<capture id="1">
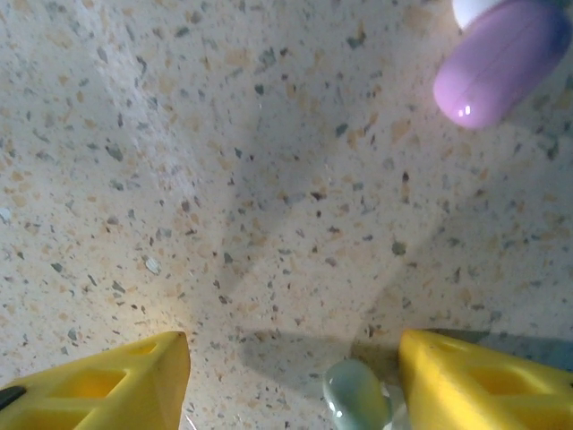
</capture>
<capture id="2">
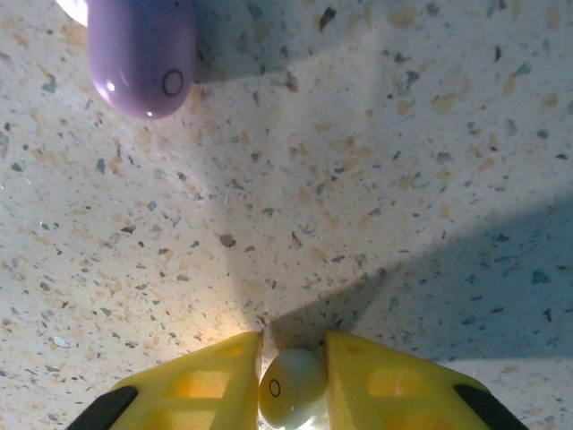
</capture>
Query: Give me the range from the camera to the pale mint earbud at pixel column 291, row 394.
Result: About 8.3 centimetres.
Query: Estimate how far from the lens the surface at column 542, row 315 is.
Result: Approximately 8.3 centimetres.
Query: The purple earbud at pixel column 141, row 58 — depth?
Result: It's roughly 5.1 centimetres from the lens.
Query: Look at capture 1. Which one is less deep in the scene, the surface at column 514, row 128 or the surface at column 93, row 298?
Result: It's the surface at column 514, row 128.
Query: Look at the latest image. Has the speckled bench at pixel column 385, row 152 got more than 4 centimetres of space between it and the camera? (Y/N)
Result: Y
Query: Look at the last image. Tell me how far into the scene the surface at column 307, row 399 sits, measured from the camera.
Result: Depth: 8.4 centimetres.
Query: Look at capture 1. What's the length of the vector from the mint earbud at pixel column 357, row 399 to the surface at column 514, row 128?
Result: Close to 7.1 centimetres.
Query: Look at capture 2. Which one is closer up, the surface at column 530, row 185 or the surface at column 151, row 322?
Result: The surface at column 530, row 185, it seems.
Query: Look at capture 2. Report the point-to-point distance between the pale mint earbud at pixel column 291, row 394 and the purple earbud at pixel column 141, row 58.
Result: My estimate is 7.6 centimetres.
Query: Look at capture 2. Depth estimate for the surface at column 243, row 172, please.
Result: I'd say 7.2 centimetres.
